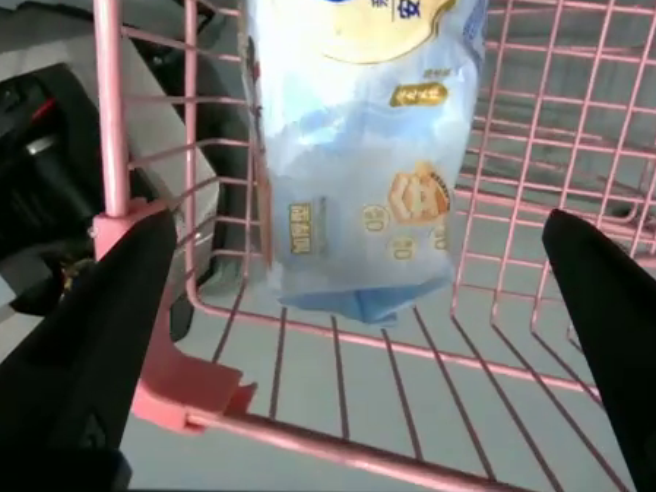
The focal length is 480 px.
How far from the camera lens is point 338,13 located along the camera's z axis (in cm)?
14.8

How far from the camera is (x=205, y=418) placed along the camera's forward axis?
173 millimetres

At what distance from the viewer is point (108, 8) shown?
0.474ft

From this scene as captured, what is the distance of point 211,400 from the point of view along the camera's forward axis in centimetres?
17.8

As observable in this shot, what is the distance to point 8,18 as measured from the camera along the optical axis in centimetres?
66.9

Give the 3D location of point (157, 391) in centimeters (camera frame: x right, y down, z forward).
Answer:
(-6.2, 5.3, 17.5)

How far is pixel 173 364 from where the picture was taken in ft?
0.617

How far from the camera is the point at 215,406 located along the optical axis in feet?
0.579

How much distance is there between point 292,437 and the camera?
0.172m

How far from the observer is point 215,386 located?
7.27 inches
